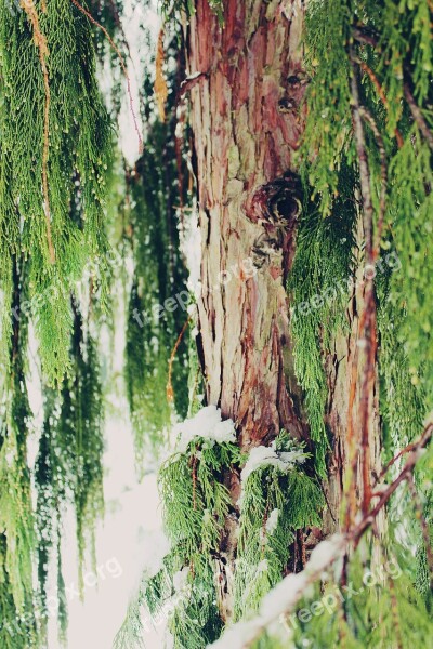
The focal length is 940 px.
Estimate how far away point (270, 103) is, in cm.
119.8
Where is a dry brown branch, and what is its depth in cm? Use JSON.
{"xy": [160, 79], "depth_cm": 125.7}
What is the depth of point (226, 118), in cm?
122.0
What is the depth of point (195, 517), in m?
1.184
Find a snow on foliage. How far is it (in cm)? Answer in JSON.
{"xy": [283, 596], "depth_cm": 88.8}
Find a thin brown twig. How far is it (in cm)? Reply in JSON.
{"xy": [369, 285], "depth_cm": 89.4}
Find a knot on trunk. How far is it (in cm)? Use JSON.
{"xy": [275, 216], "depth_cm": 117.4}
